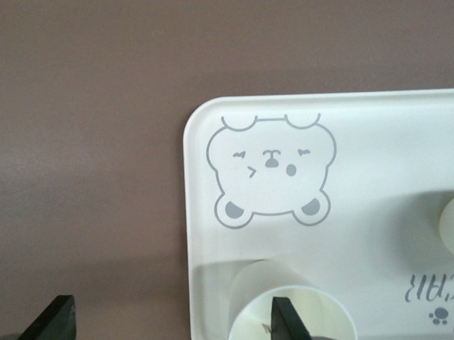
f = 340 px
If one arm comes in from the left edge of the photo and another from the right, which arm is farther from the tray at column 366, row 168, left or right?
left
Which way should I slide the picture under the crop box to centre the cup, left or right?
left
From the camera's perspective, should a hand pushing the cup sideways away from the gripper start on its left or right side?
left
